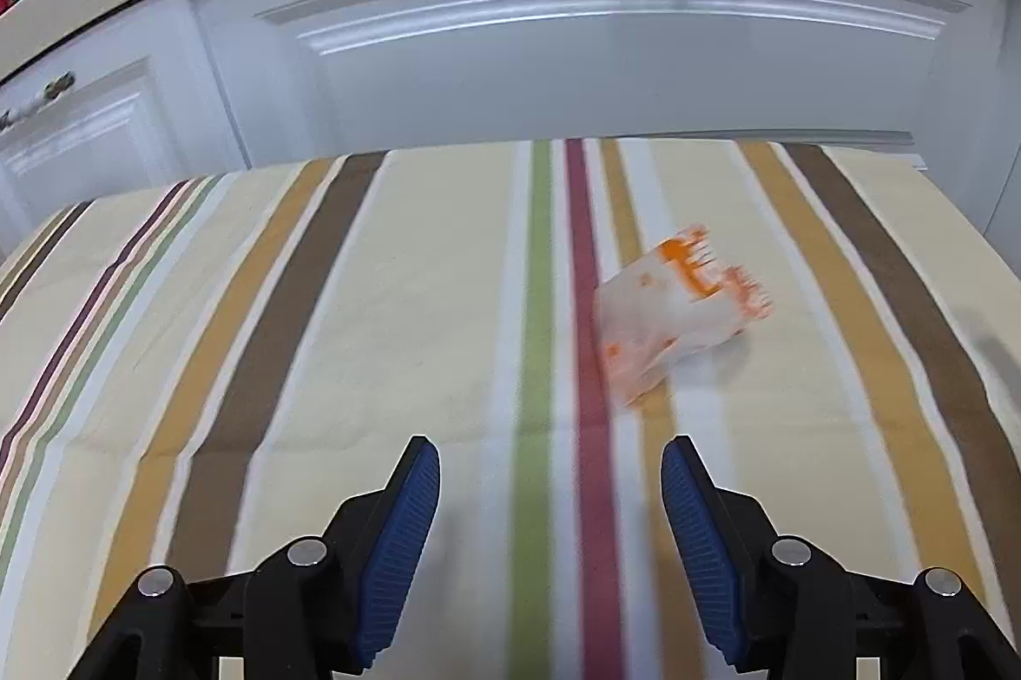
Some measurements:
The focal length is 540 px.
Depth estimate for the striped cloth at (205, 362), please. (in inches) Answer in a sentence.
Answer: The striped cloth at (205, 362) is at a depth of 8.3 in.
Quick check: the orange-and-white plastic wrapper at (668, 307) wider than 2 in? Write 1 for yes and 0 for no.
Answer: 0
Can you tell how far the orange-and-white plastic wrapper at (668, 307) is from the camera in inches? Answer in a sentence.
Answer: From the lens, the orange-and-white plastic wrapper at (668, 307) is about 6.4 in away.
How much is the distance from the striped cloth at (205, 362) to the orange-and-white plastic wrapper at (668, 307) in inches? Answer in a sentence.
Answer: The estimated distance from the orange-and-white plastic wrapper at (668, 307) to the striped cloth at (205, 362) is 8.0 in.
